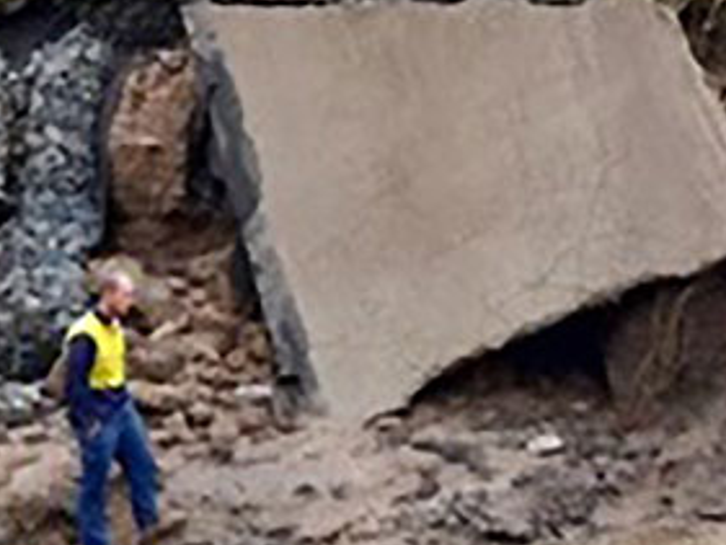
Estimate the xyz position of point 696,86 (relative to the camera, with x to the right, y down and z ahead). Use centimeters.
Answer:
(215, -120, 1583)

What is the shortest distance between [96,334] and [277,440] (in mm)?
1789

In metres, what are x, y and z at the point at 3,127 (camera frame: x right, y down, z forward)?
(-2.48, -1.00, 17.16)

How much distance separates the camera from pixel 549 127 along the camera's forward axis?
15.8 m

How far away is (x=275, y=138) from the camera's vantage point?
1607 cm

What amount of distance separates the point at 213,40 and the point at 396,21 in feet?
4.16

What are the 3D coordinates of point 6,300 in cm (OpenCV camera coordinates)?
(-225, 18, 1571)

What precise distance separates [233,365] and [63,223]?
2.06 m

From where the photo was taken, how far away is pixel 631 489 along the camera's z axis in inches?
575

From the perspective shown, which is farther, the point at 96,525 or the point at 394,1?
the point at 394,1

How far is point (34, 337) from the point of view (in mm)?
15477

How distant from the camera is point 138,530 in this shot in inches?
539

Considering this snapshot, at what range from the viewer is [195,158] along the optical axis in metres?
16.6

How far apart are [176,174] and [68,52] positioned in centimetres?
150

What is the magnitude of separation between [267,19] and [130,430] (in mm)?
4320

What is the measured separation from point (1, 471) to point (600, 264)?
383cm

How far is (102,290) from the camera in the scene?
13.7 metres

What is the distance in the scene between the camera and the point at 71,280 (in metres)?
15.9

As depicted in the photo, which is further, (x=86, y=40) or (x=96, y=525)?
(x=86, y=40)

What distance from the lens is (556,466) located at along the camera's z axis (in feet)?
47.8

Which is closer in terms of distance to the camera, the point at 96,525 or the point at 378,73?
the point at 96,525
